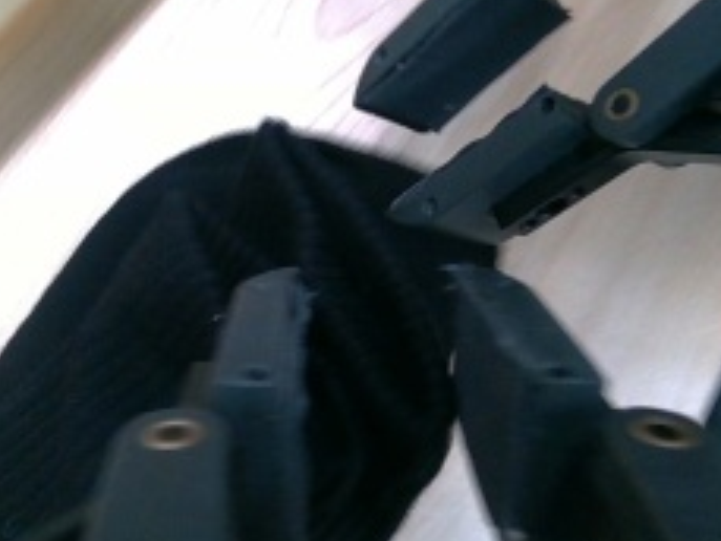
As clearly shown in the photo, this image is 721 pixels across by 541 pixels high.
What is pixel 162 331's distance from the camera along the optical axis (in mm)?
126

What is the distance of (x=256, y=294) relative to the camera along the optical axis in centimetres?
9.8

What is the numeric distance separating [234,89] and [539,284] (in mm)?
91

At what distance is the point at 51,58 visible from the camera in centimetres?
16.5

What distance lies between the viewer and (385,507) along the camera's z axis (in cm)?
13.1

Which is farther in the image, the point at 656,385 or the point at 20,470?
the point at 656,385

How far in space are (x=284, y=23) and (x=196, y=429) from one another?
5.44 inches

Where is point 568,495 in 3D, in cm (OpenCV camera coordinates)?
(2.3, 2.5, 7.7)

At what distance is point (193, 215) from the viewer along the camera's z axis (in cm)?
14.6

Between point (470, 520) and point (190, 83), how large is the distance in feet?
0.411

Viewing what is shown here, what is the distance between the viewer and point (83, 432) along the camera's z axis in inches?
4.53

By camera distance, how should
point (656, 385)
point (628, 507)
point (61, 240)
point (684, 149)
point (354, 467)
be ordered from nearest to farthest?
1. point (628, 507)
2. point (684, 149)
3. point (354, 467)
4. point (61, 240)
5. point (656, 385)

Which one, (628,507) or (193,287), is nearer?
(628,507)

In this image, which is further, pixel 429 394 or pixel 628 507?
pixel 429 394

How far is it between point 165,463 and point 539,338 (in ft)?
0.153

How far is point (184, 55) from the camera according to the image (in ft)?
0.564

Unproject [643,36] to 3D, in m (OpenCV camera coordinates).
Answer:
(0.080, -0.067, 0.203)

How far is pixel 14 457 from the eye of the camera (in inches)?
4.46

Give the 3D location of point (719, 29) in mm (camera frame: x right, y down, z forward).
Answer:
(48, -32, 96)

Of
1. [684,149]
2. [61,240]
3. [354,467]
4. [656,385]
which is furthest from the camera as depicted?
[656,385]

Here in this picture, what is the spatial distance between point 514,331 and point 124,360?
0.239 ft

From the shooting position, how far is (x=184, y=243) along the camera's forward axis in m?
0.136

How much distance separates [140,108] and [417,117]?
69mm
